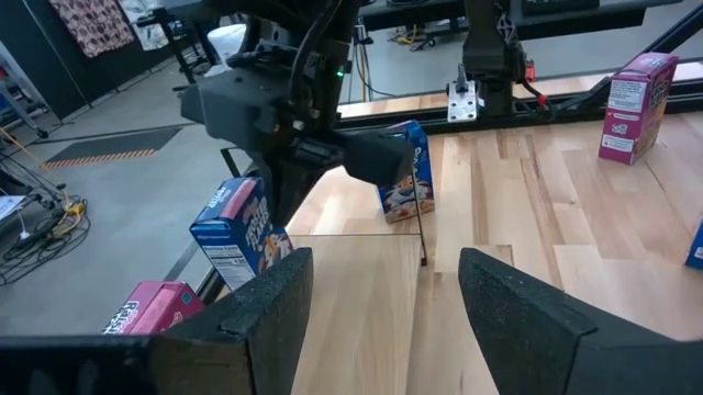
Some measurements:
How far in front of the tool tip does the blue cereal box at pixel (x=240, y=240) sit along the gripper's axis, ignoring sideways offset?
176 mm
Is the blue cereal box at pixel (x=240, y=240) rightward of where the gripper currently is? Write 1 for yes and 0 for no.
0
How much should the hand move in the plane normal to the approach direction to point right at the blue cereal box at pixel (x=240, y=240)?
left: 108 mm / down: 80 mm
